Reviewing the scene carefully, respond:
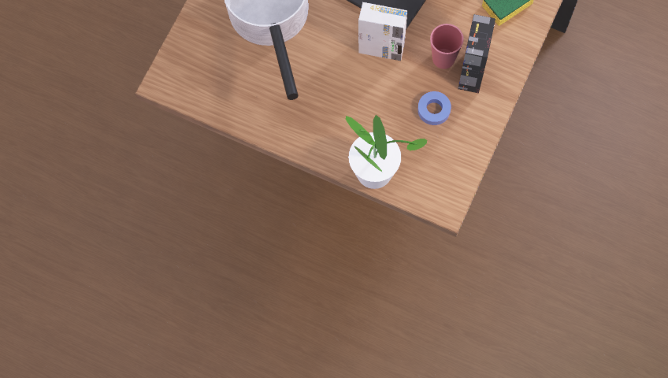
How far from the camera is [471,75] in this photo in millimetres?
2326

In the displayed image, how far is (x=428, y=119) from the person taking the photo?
2.37 meters

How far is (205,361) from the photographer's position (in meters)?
3.12

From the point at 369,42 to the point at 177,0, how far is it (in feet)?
3.99

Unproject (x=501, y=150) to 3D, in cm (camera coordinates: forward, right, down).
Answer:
(328.5, 46.0, -10.7)

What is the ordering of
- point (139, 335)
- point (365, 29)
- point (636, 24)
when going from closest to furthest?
point (365, 29), point (139, 335), point (636, 24)

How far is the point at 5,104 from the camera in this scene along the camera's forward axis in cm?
335.7

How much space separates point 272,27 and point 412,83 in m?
0.30

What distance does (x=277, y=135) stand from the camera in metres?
2.38

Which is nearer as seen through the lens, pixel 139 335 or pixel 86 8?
pixel 139 335

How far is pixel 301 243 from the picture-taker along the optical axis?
321.4cm

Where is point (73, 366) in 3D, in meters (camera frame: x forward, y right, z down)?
(3.125, -0.681, 0.465)

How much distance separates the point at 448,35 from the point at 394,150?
11.06 inches

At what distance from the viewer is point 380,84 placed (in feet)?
7.92

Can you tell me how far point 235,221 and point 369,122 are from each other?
94.0cm

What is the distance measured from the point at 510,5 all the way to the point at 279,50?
1.590ft

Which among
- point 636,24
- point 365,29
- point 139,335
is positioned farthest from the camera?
point 636,24

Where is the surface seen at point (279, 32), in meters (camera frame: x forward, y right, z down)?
(2.346, -0.108, -0.307)

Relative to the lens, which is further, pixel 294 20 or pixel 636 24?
pixel 636 24

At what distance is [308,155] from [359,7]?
0.34 meters

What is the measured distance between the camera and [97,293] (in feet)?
10.45

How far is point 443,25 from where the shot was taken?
2.35 metres

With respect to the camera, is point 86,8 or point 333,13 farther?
point 86,8
